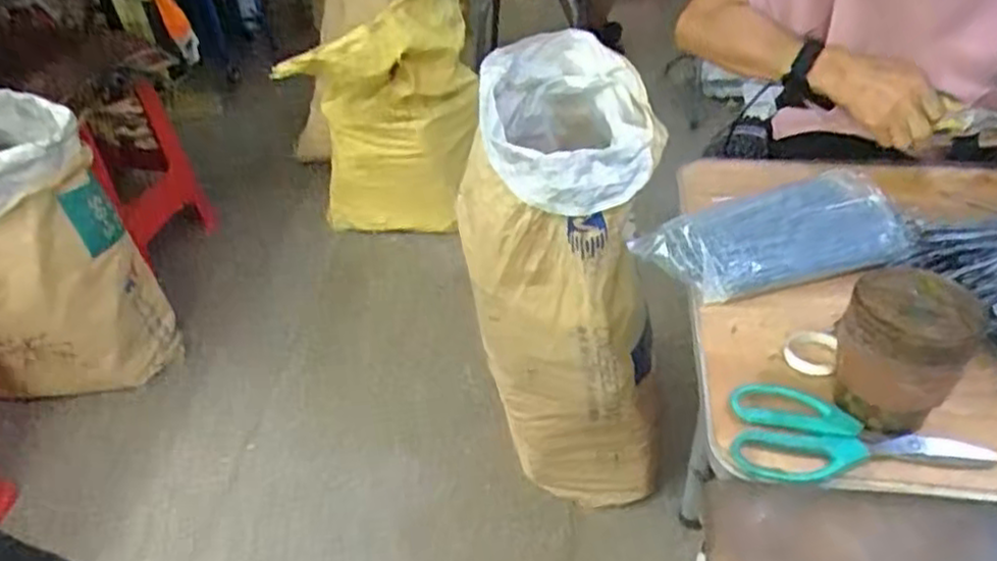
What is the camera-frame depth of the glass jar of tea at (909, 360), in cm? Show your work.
Edge pixels: (909, 266), (909, 432)
Physical span across the view: about 12.6 cm
Span in pixels = 432 - 266 = 166 px
Focal length: about 750 px
Depth = focal length * physical span / span in pixels = 750 * 12.6 / 166 = 56.9 cm
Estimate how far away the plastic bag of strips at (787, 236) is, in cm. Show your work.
Edge pixels: (636, 256), (886, 197)
Physical span across the view: about 25.3 cm
Span in pixels = sqrt((886 - 636)^2 + (256 - 197)^2) = 257 px
Depth = focal length * physical span / span in pixels = 750 * 25.3 / 257 = 73.8 cm
